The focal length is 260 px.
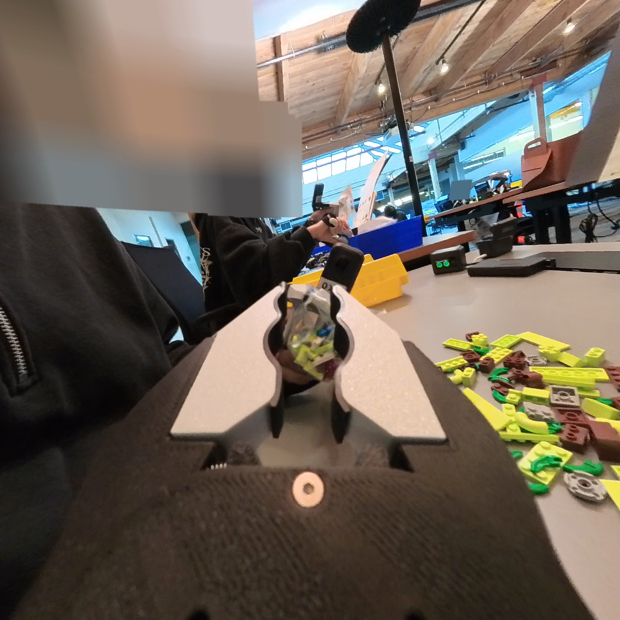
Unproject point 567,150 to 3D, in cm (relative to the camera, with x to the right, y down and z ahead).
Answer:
(167.4, -103.5, 169.2)

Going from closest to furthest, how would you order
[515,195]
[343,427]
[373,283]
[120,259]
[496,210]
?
[343,427] < [120,259] < [373,283] < [515,195] < [496,210]

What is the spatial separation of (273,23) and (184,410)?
9.844 ft

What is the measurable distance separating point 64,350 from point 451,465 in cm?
27.7

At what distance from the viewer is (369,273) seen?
0.593 m

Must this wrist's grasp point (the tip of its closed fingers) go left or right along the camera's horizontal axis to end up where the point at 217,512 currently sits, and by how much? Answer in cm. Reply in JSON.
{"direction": "left", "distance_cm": 1.7}

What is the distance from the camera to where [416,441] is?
62 mm

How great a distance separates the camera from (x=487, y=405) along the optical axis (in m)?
0.215

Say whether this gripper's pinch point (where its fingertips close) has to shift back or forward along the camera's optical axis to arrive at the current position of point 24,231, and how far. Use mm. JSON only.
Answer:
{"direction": "forward", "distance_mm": 70}

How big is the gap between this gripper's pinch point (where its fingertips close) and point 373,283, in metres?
0.474

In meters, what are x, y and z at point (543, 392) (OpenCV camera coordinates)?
(0.187, 0.066, 0.208)

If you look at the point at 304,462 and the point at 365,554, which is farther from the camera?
the point at 304,462

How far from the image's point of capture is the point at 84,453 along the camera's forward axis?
19.5 centimetres

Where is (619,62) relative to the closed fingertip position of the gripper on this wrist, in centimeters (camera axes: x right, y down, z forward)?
(39.5, -30.1, 18.0)

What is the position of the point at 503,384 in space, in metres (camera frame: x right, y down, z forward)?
(0.175, 0.067, 0.234)

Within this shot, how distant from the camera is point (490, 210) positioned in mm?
2299

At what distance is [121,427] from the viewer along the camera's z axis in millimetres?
64

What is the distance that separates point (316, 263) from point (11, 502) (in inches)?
51.60

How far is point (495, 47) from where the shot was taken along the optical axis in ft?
16.210

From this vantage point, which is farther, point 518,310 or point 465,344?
point 518,310

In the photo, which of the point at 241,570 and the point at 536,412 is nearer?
the point at 241,570

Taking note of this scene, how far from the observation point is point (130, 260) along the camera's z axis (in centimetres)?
34.9

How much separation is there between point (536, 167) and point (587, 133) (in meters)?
2.058

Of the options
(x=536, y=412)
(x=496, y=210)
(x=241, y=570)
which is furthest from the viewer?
(x=496, y=210)

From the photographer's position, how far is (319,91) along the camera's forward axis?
461.9 centimetres

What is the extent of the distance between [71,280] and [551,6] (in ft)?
25.189

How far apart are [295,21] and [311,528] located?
3.059 m
